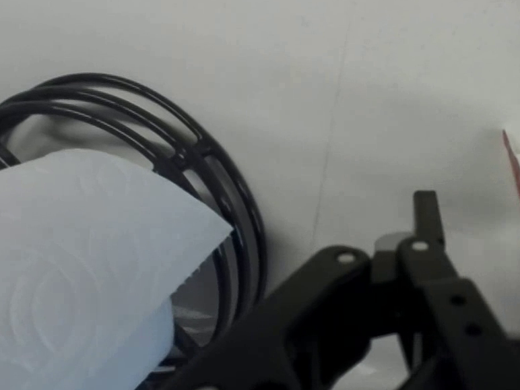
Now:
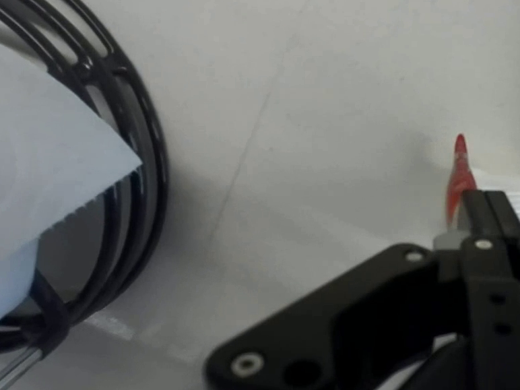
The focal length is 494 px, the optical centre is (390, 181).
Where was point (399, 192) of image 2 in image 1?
[461, 212]
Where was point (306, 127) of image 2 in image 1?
[366, 168]
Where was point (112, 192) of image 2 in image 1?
[218, 251]
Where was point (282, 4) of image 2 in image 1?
[323, 66]
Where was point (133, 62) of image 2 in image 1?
[217, 141]
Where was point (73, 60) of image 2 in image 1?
[171, 153]
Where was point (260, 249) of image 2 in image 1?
hidden
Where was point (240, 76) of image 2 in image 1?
[301, 135]
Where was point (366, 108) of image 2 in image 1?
[413, 141]
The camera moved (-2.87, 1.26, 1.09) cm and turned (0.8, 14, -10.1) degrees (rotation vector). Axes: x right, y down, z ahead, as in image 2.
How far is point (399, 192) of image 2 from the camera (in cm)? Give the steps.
In image 1: (461, 212)
Lens distortion: small
Corrected for the turn = (461, 212) rotated by (-0.8, -14, 10.1) degrees = (333, 220)
Parallax in x = 333 - 399 = -66 px
Pixels from centre = 333 - 390 = -57 px
Depth = (focal length * move right - pixels from centre * move ahead) / parallax = (494 * (-2.87) - (-57) * 1.09) / (-66) = (-1417.78 - (-62.13)) / (-66) = -1355.65 / (-66) = 20.5 cm
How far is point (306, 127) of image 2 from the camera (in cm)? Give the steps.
In image 1: (366, 168)
Lens distortion: small
Corrected for the turn = (366, 168) rotated by (-0.8, -14, 10.1) degrees = (244, 159)
Parallax in x = 244 - 306 = -62 px
Pixels from centre = 244 - 390 = -146 px
Depth = (focal length * move right - pixels from centre * move ahead) / parallax = (494 * (-2.87) - (-146) * 1.09) / (-62) = (-1417.78 - (-159.14)) / (-62) = -1258.64 / (-62) = 20.3 cm
